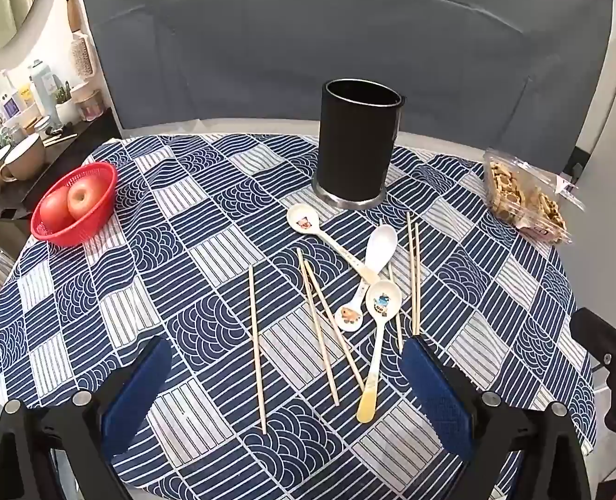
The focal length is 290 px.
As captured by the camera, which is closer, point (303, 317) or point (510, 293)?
point (303, 317)

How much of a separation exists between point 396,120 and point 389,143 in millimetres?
35

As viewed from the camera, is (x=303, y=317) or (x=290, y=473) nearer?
(x=290, y=473)

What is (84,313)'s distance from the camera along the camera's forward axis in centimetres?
27.7

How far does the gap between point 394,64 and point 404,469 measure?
602 millimetres

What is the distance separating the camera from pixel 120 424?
5.8 cm

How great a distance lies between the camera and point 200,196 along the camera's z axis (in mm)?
412

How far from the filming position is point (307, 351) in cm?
27.7

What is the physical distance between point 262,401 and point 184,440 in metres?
0.088

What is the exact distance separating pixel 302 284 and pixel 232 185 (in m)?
0.207

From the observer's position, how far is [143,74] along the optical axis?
1.535ft

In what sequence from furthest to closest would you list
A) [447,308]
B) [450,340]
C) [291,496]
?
[447,308] > [450,340] > [291,496]

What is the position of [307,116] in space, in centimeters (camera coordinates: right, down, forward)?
(0.3, -27.9, 55.0)

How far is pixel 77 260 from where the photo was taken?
326mm

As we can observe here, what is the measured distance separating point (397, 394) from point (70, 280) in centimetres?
44.6

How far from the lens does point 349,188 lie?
384 mm

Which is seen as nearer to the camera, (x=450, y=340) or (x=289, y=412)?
(x=289, y=412)

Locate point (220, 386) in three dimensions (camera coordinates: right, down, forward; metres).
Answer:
(-0.084, 0.134, 0.248)

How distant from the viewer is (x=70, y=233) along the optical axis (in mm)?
302

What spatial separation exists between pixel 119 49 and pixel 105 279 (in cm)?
51.6

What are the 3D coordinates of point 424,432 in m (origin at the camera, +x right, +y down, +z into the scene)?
(0.120, 0.178, 0.224)

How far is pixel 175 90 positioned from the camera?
50.6 cm

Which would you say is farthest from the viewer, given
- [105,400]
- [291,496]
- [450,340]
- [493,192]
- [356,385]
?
[493,192]
